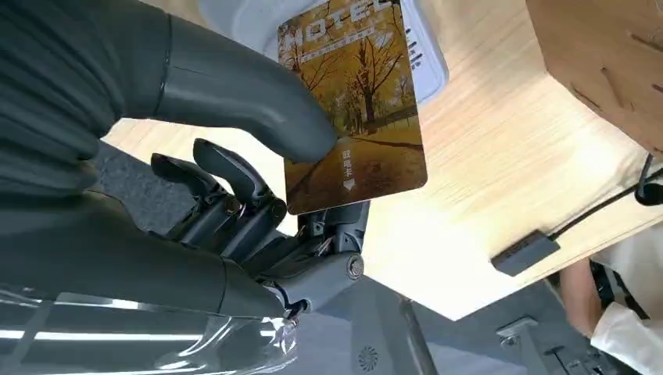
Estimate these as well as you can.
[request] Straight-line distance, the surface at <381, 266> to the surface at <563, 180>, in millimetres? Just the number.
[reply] 213
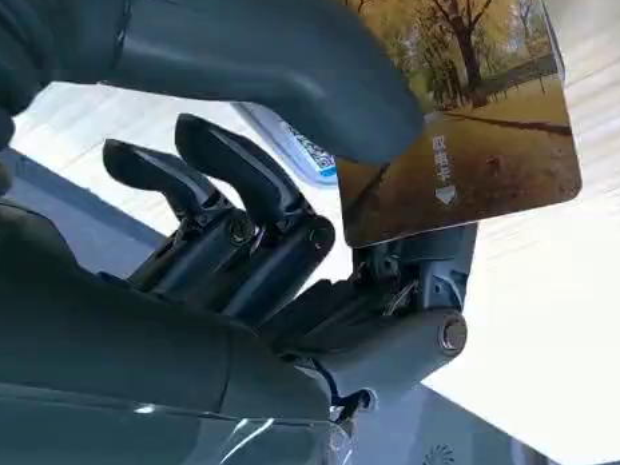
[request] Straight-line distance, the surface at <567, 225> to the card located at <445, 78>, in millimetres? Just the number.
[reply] 154
